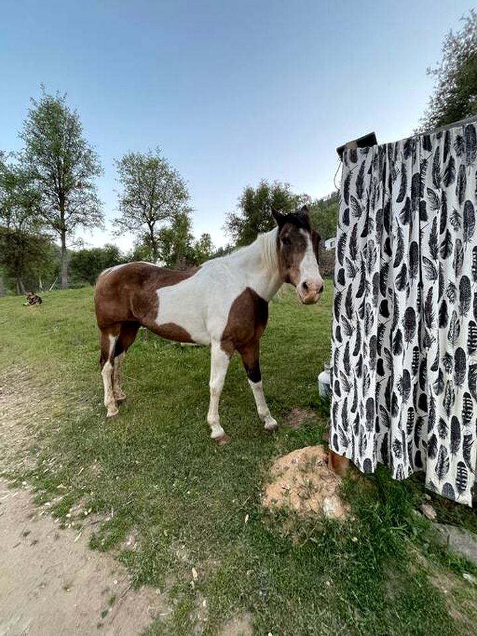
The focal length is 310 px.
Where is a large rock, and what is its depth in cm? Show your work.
Location: (305, 484)
Endpoints: (271, 467), (347, 507)
Size in the image = √((347 − 271)² + (507 − 467)²) = 86 px
Real size ≈ 51.3 cm
Depth = focal length × real size ÷ size in the image = 310 × 51.3 ÷ 86 = 184.9 cm
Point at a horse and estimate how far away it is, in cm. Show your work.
Location: (209, 307)
Endpoints: (100, 355), (317, 260)
Size in the image = √((317 − 100)² + (355 − 260)²) = 237 px
Real size ≈ 187.6 cm
Depth = focal length × real size ÷ size in the image = 310 × 187.6 ÷ 237 = 245.4 cm
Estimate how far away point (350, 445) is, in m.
1.775
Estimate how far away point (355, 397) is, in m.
1.747
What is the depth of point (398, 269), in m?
1.612
